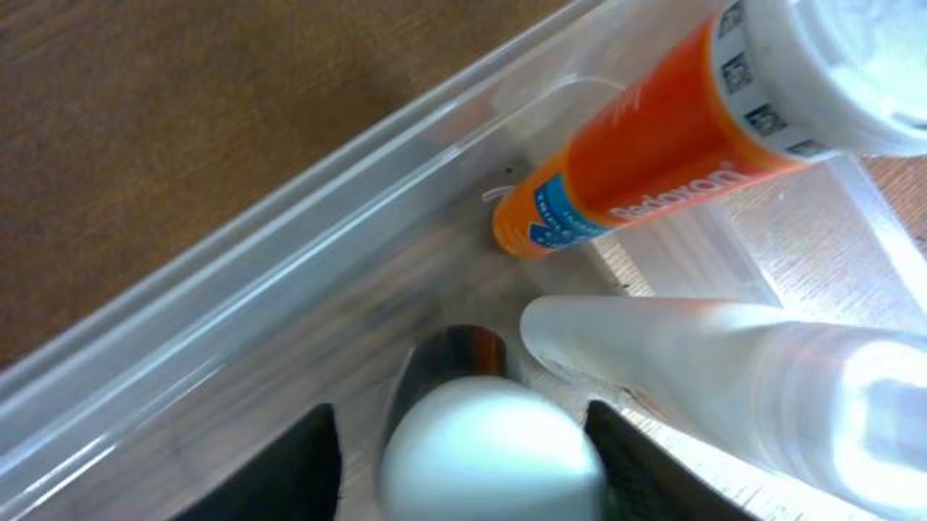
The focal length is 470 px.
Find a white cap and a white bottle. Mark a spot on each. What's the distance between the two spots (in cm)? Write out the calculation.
White cap: at (837, 49), depth: about 5.0 cm
White bottle: at (800, 392), depth: about 7.9 cm
Difference across the image: about 4.8 cm
Depth difference = 7.9 - 5.0 = 2.9 cm
Total distance = sqrt(difference across the image^2 + depth difference^2) = sqrt(4.8^2 + 2.9^2) = 5.6 cm
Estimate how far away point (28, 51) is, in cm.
16.8
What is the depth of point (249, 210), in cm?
17.5
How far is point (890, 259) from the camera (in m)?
0.220
